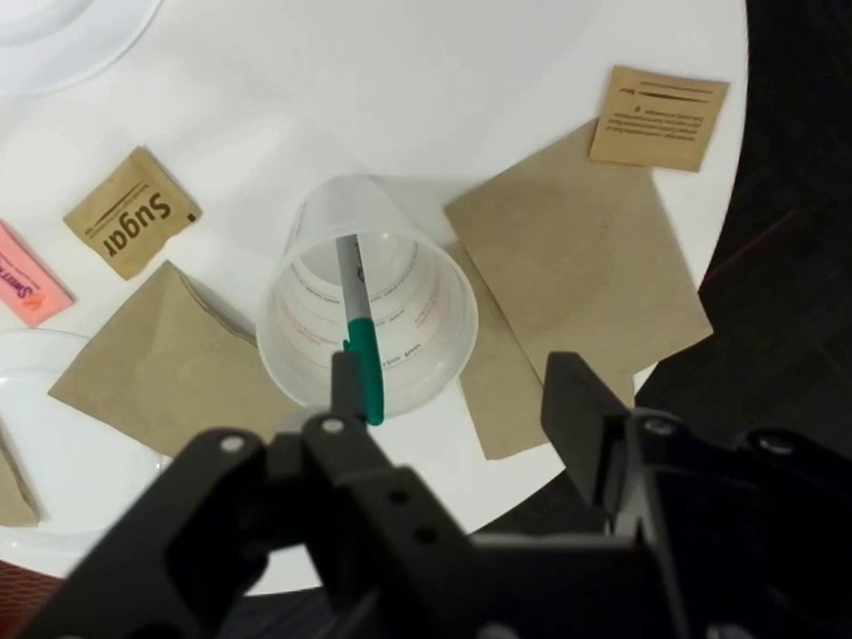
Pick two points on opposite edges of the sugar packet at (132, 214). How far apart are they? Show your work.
Actual size ≈ 4.6 cm
Edge pixels: (101, 182), (163, 246)
Size in pixels = √((163 - 101)² + (246 - 182)²) = 89 px
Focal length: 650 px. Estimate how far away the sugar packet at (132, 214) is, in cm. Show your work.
Depth = focal length × actual size / size in pixels = 650 × 4.6 / 89 = 33.6 cm
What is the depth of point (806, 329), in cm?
131.8
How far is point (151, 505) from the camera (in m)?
0.101
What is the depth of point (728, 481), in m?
0.105
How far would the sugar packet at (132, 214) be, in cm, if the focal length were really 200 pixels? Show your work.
Depth = focal length × actual size / size in pixels = 200 × 4.6 / 89 = 10.3 cm
